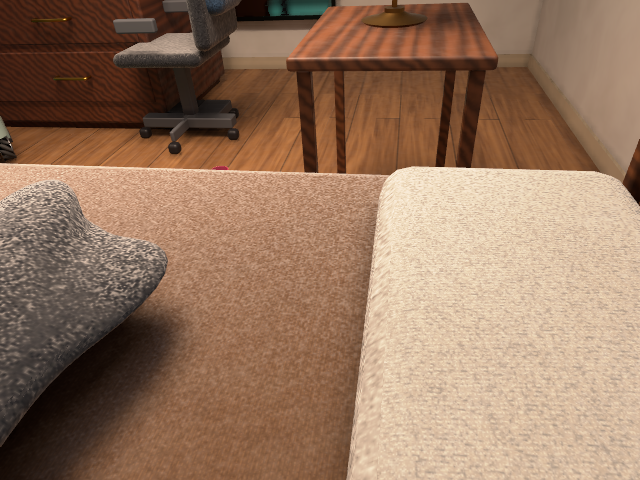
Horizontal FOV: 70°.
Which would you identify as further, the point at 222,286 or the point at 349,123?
the point at 349,123

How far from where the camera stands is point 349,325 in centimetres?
54.4

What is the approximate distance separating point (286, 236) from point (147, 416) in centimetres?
32.7

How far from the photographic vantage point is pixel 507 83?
3.09 metres

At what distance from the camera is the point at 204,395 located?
0.47 meters

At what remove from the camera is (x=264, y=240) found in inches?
27.33

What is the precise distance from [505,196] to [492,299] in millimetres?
209

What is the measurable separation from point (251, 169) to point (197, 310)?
1.74m

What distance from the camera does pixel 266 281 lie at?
61.7cm

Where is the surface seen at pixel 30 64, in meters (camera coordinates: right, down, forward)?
(-1.643, -0.996, 2.580)

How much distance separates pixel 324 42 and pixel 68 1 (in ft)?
6.09

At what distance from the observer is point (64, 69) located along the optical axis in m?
2.56

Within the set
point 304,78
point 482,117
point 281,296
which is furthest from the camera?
point 482,117

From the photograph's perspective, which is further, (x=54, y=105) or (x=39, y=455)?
(x=54, y=105)

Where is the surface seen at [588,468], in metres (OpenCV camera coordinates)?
(0.187, 0.159, 0.317)

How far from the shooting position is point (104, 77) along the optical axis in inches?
100.52

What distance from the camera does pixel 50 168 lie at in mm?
941

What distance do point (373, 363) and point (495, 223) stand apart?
0.26 m

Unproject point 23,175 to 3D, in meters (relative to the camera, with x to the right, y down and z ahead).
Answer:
(-0.601, -0.131, 0.921)

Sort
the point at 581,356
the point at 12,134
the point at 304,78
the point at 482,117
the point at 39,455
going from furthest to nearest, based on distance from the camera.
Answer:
1. the point at 12,134
2. the point at 482,117
3. the point at 304,78
4. the point at 39,455
5. the point at 581,356

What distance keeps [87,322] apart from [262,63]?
3563mm

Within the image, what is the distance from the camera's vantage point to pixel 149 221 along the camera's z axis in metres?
0.76
